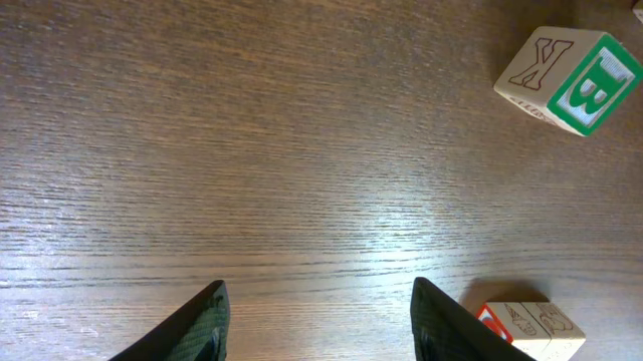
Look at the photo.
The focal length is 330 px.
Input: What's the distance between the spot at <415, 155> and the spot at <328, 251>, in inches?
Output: 2.6 inches
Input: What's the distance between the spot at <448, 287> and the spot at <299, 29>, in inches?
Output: 7.0 inches
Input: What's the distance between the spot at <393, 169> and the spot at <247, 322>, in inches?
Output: 4.8 inches
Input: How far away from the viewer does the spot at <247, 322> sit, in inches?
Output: 7.4 inches
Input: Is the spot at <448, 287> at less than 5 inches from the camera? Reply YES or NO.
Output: NO
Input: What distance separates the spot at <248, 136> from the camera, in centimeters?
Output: 13.6 centimeters
